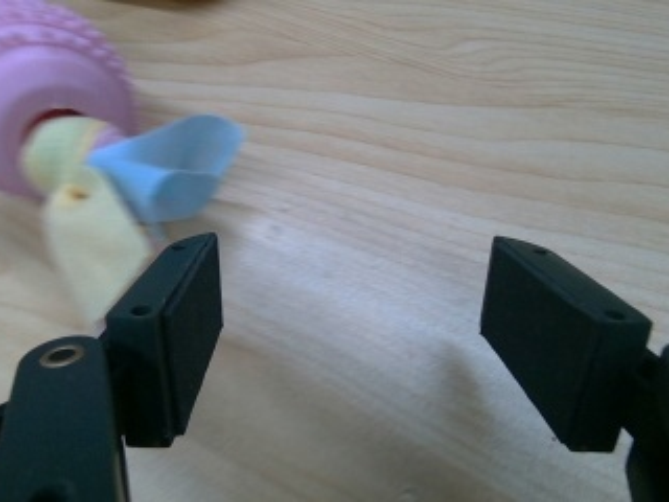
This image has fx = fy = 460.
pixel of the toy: (17, 95)
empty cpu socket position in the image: not in view
